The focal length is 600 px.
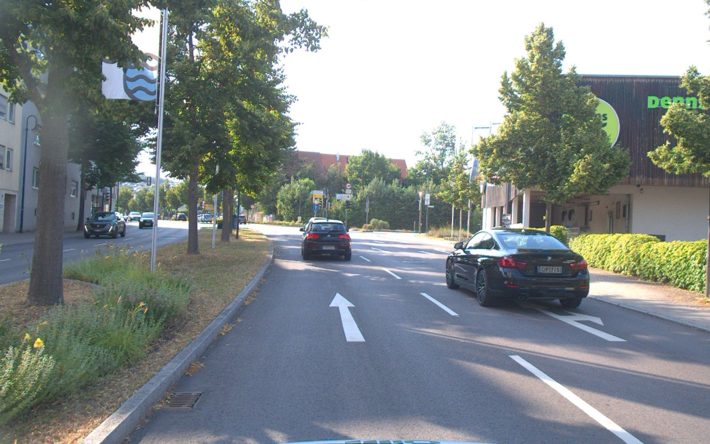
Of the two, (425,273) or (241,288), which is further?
(425,273)

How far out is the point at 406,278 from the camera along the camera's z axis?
51.3 feet

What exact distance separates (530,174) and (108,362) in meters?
20.3

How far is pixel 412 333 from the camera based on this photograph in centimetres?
813

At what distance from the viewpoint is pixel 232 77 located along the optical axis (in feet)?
58.4

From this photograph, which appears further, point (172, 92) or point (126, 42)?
point (172, 92)

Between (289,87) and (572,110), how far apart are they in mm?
11635

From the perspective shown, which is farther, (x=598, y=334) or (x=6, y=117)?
(x=6, y=117)

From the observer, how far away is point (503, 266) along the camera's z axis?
395 inches

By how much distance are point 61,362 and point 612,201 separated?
39109mm

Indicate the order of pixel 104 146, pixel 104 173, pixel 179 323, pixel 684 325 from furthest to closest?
pixel 104 173 → pixel 104 146 → pixel 684 325 → pixel 179 323

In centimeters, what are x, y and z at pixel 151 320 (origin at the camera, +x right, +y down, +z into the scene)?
(-252, 118, 719)

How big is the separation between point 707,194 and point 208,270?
30.9 metres

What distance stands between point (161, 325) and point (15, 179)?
3383 cm

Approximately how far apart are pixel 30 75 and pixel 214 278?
6584 mm

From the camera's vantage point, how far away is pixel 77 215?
169 ft

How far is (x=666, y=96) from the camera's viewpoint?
31032mm

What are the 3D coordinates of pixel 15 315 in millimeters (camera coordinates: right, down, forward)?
(-3087, 826, 5342)

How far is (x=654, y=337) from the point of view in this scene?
8.27 m

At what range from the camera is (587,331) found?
853 centimetres

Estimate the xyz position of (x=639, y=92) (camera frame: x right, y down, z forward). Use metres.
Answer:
(14.62, -6.31, 31.33)

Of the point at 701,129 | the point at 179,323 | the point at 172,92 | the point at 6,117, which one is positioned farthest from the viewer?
the point at 6,117

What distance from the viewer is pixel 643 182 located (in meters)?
31.2
